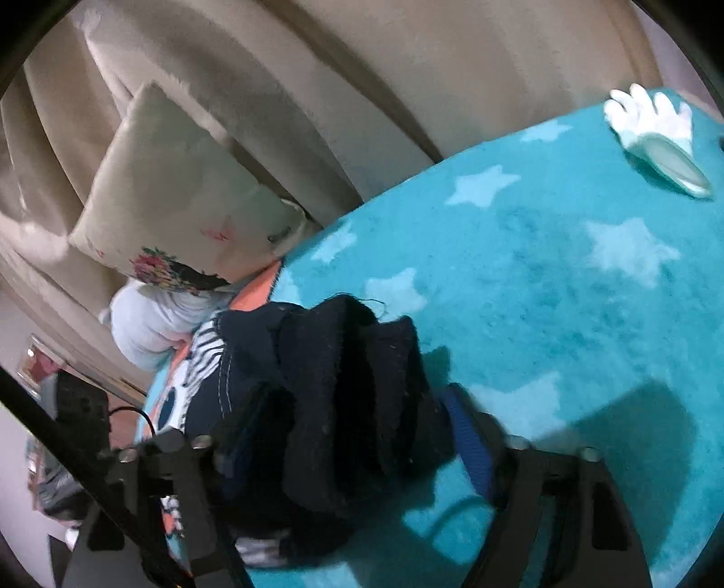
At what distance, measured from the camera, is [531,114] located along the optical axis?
0.612ft

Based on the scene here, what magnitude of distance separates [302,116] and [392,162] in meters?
0.106

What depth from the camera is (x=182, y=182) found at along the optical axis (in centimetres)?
21.3

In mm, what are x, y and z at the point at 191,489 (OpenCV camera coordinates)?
(-42, 46, 50)

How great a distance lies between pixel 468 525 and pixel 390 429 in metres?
0.049

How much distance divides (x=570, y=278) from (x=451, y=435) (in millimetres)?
89

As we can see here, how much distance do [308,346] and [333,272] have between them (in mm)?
139

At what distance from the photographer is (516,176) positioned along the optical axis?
15.8cm

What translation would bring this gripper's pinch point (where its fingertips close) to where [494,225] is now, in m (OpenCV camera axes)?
(0.082, -0.089, 0.021)

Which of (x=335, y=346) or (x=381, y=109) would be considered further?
(x=381, y=109)

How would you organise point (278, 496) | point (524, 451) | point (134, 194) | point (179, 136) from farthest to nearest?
1. point (134, 194)
2. point (179, 136)
3. point (278, 496)
4. point (524, 451)

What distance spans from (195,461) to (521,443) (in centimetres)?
9.6

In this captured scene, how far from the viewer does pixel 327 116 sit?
0.698ft

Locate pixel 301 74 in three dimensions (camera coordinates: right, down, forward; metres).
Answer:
(-0.050, -0.206, 0.174)

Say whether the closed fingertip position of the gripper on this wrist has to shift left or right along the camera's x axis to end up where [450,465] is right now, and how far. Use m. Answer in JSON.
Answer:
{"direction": "right", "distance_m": 0.035}

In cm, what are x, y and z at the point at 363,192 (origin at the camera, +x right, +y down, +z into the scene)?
(0.6, -13.4, 29.6)

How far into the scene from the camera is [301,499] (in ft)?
0.264

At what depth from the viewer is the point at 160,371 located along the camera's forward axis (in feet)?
1.826

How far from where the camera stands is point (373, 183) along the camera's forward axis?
0.925ft

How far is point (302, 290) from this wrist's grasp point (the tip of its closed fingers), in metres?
0.150

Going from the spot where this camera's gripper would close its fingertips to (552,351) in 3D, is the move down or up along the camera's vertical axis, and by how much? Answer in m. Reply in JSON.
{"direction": "up", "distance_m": 0.020}

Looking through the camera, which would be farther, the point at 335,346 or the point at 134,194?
the point at 134,194

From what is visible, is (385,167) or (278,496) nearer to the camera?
(278,496)

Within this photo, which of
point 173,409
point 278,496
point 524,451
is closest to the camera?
point 524,451

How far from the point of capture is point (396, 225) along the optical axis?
0.217 meters

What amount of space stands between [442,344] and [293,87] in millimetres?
245

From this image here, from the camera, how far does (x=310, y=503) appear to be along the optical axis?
0.079 m
